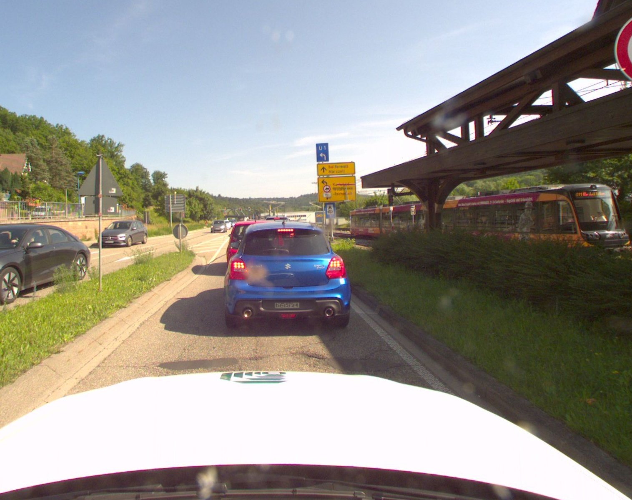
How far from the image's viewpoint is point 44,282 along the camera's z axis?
26.6 feet

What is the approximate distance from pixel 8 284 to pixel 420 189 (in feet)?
38.0

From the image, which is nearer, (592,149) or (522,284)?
(522,284)

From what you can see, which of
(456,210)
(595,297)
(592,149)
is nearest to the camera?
(595,297)

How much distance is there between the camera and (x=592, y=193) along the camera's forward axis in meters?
19.7

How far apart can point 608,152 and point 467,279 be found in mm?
3981

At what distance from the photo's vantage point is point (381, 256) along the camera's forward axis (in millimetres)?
12129

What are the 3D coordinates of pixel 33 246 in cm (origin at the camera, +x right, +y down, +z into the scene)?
(-600, -4, 769)

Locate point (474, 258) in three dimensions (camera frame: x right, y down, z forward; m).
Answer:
(2.63, 0.11, 7.61)

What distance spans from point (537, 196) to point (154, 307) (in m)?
20.3

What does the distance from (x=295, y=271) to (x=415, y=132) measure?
31.9ft

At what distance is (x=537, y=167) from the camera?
11229 millimetres

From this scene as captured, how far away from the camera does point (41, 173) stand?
6389 centimetres

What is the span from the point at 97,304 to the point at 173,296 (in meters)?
2.04

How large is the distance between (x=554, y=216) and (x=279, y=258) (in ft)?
63.1

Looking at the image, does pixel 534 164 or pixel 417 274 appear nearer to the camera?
pixel 417 274

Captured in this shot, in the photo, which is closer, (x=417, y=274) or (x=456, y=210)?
(x=417, y=274)

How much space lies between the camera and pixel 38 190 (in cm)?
5794

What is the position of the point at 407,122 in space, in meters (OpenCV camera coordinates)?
(2.69, -3.90, 12.89)

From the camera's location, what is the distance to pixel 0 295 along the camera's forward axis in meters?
6.61

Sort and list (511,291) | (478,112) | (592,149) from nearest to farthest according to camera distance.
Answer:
1. (511,291)
2. (592,149)
3. (478,112)

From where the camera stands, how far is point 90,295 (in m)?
6.65

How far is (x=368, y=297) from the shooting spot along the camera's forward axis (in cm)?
740
